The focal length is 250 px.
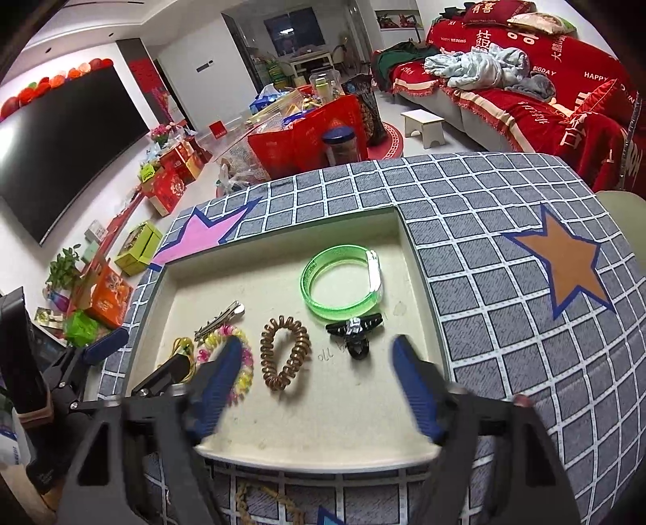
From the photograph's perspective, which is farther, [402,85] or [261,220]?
[402,85]

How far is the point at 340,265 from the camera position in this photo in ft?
0.777

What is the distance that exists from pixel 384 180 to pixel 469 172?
0.420ft

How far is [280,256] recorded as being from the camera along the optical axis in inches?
10.32

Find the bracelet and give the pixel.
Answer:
[226,343]

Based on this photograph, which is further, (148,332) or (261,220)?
(261,220)

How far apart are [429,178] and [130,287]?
1770 mm

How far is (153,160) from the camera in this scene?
197.8 centimetres

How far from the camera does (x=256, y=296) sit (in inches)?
9.67

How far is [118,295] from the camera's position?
1.216m

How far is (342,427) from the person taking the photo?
151mm

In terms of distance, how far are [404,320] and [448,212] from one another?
144 millimetres

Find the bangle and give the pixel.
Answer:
(343, 283)

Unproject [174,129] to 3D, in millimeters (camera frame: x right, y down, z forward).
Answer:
(-1601, -1653, 2110)

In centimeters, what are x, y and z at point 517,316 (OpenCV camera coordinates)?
(16.7, 3.3, 15.4)

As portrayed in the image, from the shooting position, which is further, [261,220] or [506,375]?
[261,220]

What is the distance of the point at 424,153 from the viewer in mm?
1305

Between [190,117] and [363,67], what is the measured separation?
133.83 inches

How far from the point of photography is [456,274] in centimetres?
19.7
